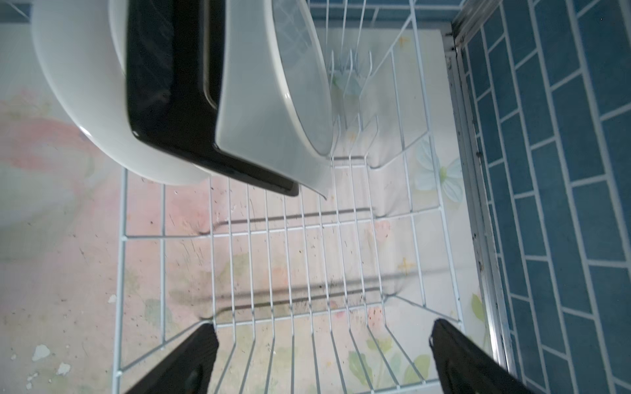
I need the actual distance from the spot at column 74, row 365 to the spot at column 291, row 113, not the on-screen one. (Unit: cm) I get 42.2 cm.
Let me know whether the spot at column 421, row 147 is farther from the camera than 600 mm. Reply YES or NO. NO
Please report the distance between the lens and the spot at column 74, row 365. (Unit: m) That's 0.294 m.
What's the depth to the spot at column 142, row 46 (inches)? About 5.0 in.
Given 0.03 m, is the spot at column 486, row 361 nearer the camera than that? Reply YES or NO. NO
